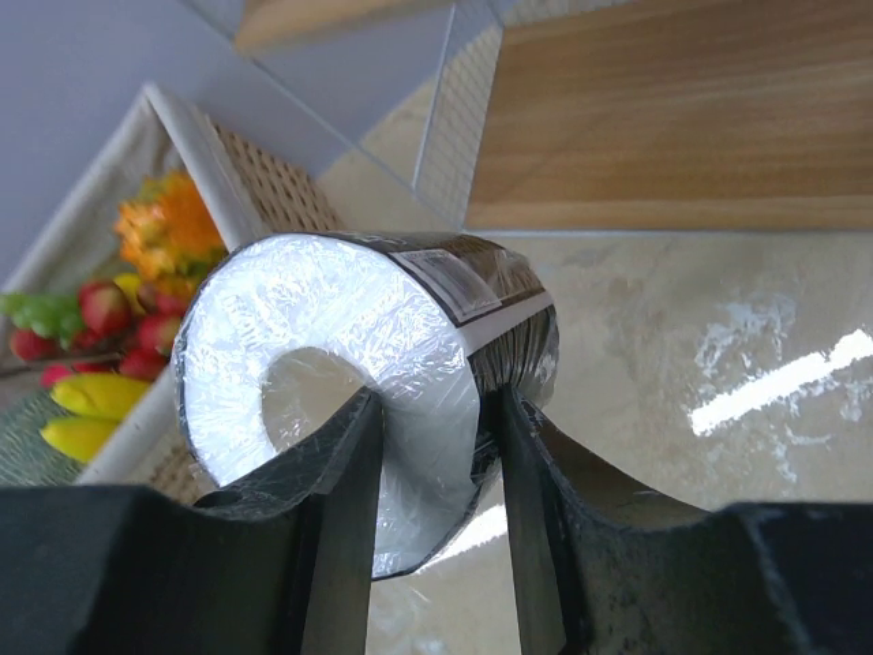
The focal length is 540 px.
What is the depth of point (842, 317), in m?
0.315
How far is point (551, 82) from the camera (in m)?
0.437
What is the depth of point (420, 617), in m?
0.410
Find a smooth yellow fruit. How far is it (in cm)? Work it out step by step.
Pixel: (79, 437)
Edges: (75, 459), (81, 417)
Apparent size = √((81 − 75)² + (459 − 417)²) = 42 px
True size ≈ 3.0 cm
Distance = focal length × true size / apparent size = 540 × 3.0 / 42 = 38.6 cm
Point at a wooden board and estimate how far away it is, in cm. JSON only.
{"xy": [649, 115], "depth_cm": 38.8}
